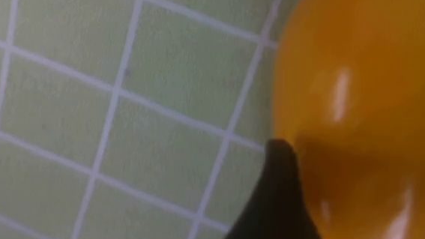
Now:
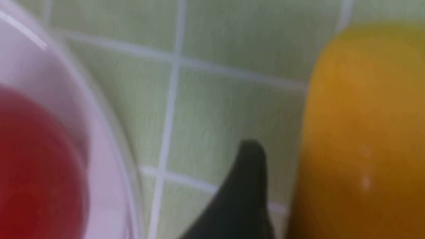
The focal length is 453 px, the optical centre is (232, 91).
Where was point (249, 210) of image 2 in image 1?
on the gripper
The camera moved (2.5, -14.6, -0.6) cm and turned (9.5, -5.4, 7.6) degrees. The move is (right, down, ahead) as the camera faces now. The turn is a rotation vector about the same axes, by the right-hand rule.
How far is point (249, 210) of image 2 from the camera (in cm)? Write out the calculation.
Match in image 1: it moves with the camera, so can't triangulate
Estimated depth ≈ 8.1 cm
